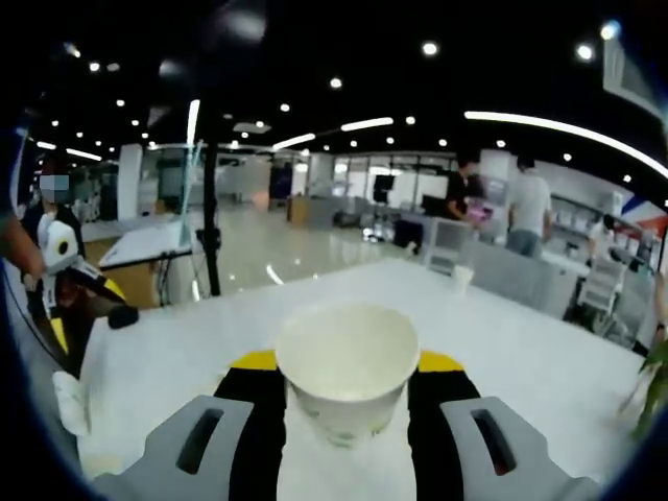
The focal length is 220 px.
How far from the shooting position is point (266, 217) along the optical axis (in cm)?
535.9

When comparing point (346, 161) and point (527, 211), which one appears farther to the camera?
point (346, 161)

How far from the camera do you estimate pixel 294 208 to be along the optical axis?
5072 mm

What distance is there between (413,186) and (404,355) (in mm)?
5589

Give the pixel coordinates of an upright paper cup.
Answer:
[347, 363]

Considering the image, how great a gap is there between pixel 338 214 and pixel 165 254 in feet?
16.542

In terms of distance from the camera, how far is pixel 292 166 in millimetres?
5167

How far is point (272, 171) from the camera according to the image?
514.5 cm

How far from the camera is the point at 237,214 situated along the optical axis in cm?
505.1

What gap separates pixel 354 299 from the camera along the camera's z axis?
2.032 ft

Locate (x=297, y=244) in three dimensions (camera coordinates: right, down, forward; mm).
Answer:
(-875, -177, 4079)

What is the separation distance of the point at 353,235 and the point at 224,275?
319.5cm

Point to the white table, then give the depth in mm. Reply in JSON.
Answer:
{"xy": [522, 344], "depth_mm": 407}

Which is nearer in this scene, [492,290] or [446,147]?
[492,290]

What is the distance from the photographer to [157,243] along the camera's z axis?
422 millimetres

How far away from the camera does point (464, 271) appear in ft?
2.242

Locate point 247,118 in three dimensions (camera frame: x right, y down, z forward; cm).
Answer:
(-226.8, -317.7, 411.2)

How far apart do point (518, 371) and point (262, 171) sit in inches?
231.18
